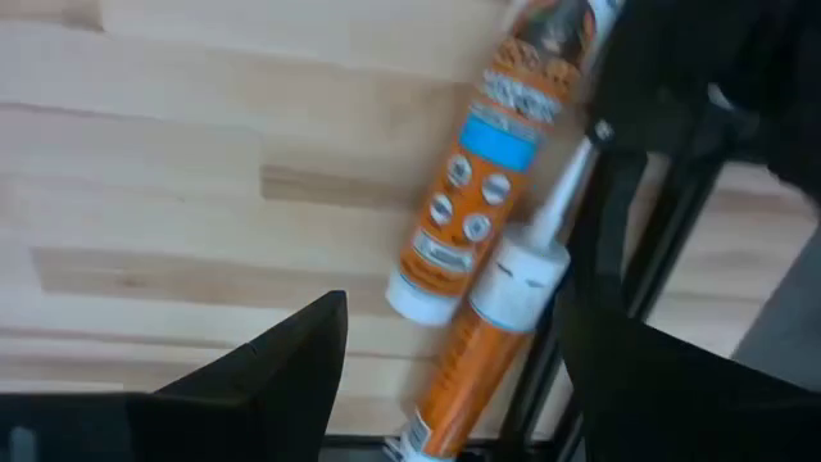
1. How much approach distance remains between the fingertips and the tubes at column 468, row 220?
127 mm
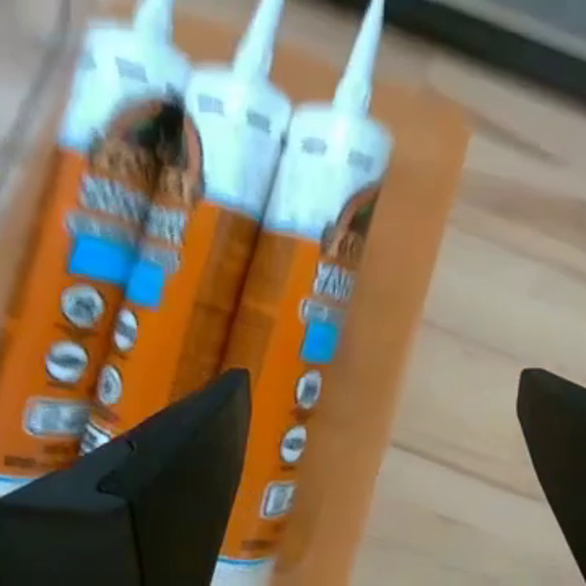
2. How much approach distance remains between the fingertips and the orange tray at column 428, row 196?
179 mm
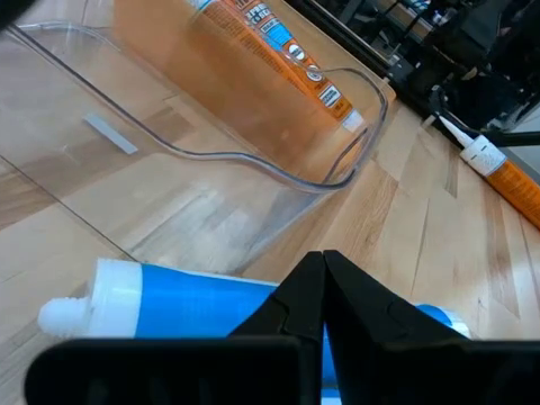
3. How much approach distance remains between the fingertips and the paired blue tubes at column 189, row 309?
30 mm
